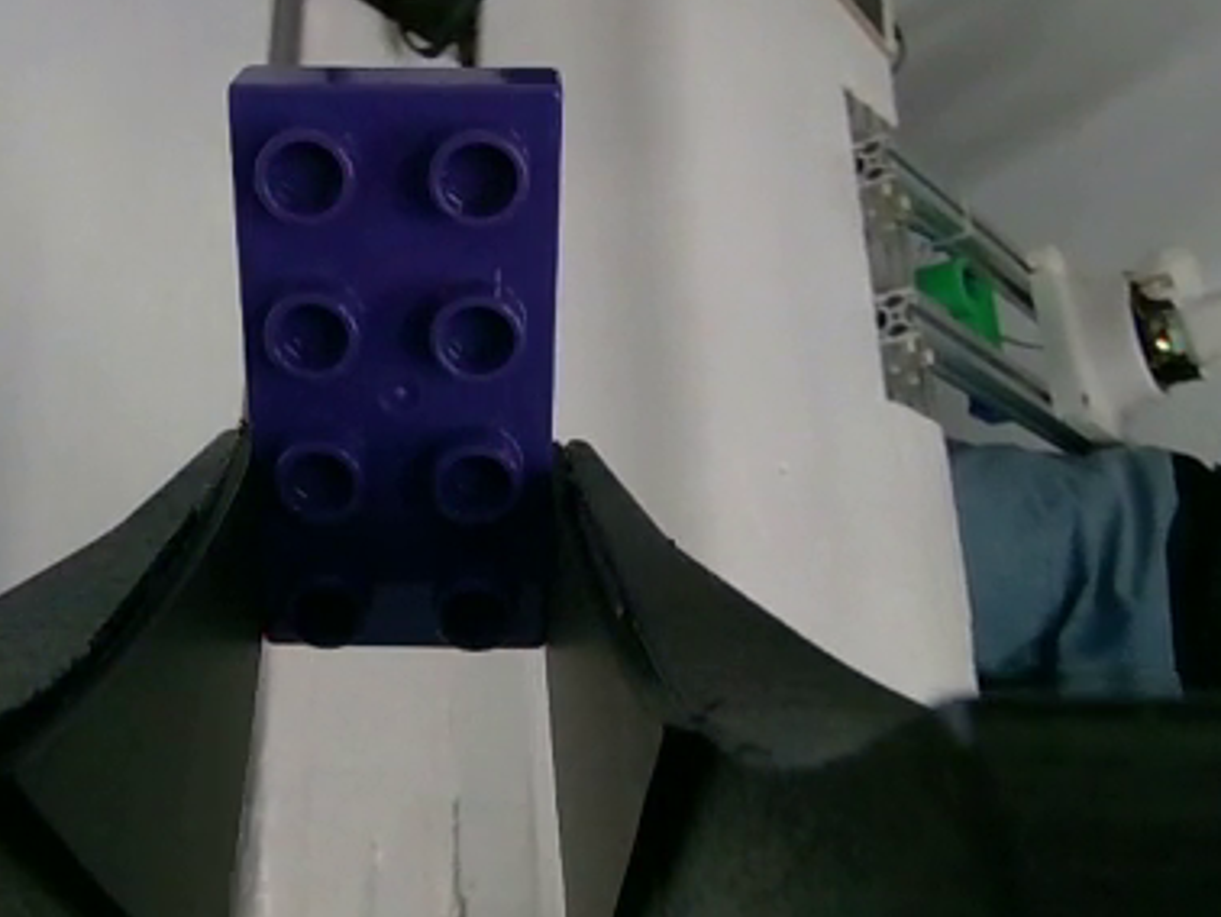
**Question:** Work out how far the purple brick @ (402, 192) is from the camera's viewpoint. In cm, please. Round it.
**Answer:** 12 cm.

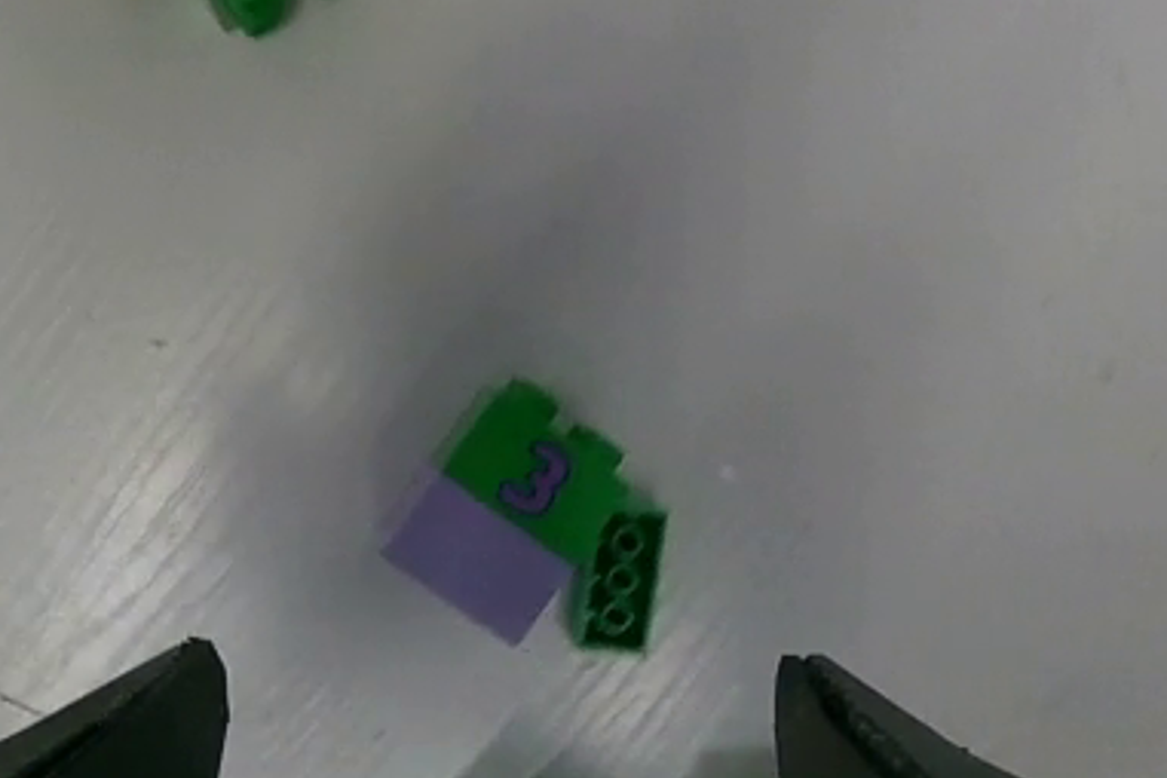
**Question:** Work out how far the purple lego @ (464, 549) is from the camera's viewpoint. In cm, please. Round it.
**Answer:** 23 cm.

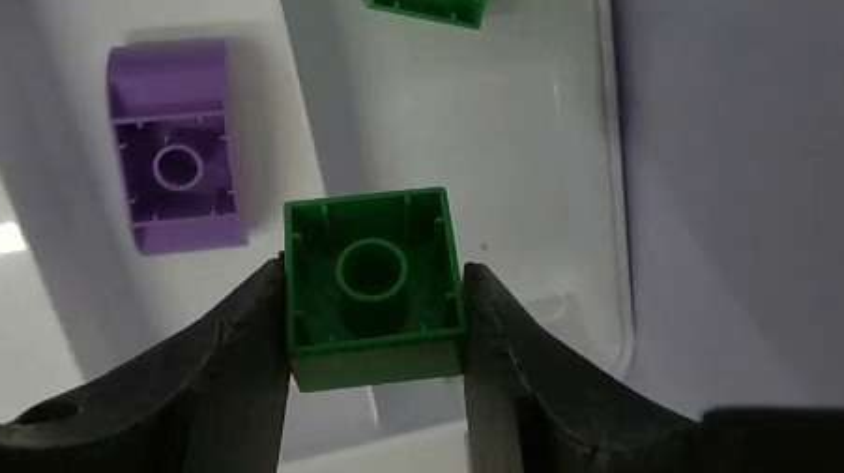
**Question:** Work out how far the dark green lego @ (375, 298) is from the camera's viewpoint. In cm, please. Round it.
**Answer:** 13 cm.

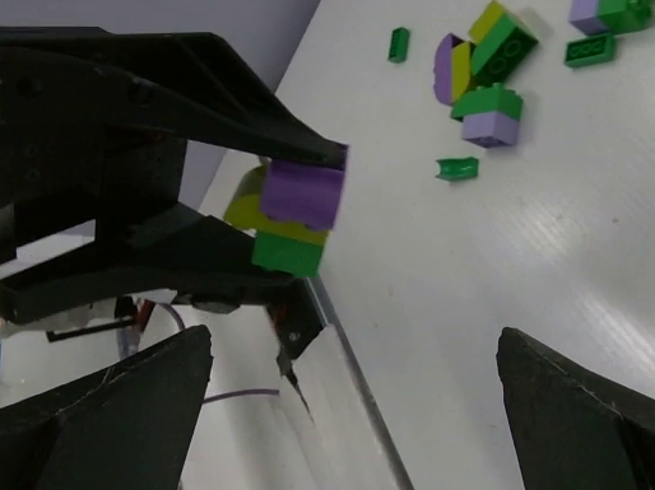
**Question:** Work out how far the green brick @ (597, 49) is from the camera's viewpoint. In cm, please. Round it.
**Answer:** 34 cm.

